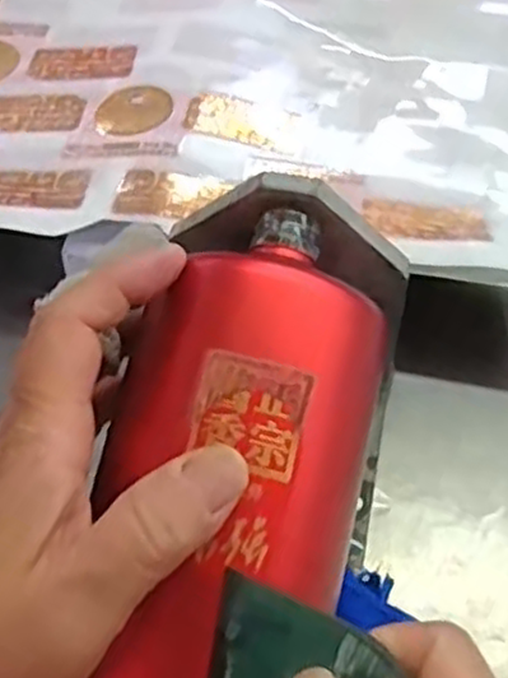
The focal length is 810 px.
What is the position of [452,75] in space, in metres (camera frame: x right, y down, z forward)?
(0.112, -0.148, 0.432)

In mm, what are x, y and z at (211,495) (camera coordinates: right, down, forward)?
(-11, 40, 222)

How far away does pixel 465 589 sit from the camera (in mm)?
342

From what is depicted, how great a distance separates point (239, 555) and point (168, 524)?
0.028m

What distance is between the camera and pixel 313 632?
0.727ft

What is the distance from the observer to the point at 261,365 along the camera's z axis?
0.241 m

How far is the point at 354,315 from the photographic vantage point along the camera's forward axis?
0.876ft

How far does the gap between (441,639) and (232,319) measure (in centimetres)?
10.9

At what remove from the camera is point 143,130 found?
0.404 metres

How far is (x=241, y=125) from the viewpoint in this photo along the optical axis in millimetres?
407

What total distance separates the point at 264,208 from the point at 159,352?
0.238ft

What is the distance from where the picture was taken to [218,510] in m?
0.225

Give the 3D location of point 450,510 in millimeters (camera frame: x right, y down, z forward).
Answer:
(86, 73, 358)

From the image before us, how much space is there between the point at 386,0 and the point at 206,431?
32.9cm

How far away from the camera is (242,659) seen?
22.3 centimetres

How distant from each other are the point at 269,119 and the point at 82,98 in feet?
0.335

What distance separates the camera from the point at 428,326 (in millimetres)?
425
